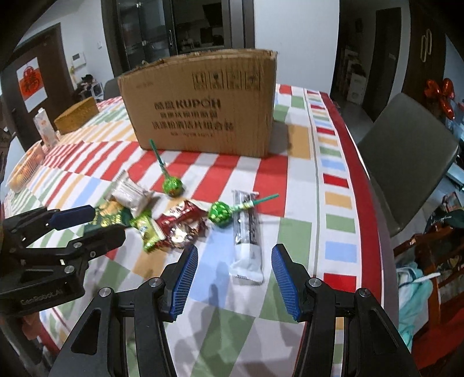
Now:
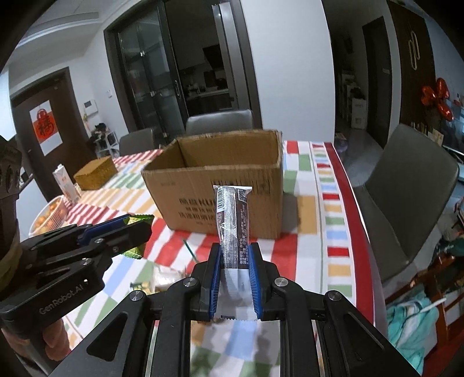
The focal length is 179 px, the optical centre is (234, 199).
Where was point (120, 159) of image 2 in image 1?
[103, 103]
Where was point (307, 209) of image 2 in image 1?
[299, 136]
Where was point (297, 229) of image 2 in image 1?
[287, 152]
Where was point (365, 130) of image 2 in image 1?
[361, 106]
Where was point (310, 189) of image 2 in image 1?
[302, 121]
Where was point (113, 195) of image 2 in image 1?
[91, 130]
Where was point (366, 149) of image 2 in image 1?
[360, 123]
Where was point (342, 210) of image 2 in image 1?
[338, 145]
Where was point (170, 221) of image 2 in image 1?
[142, 136]
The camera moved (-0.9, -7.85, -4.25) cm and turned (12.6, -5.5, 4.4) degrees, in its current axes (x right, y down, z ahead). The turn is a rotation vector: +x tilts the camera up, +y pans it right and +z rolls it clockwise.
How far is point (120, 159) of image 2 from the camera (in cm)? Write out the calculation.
Match in image 1: (103, 103)
Lens distortion: too large to triangulate
Depth ~ 89.7 cm
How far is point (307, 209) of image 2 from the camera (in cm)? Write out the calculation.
Match in image 1: (299, 136)
Lens distortion: too large to triangulate
Depth ~ 34.7 cm
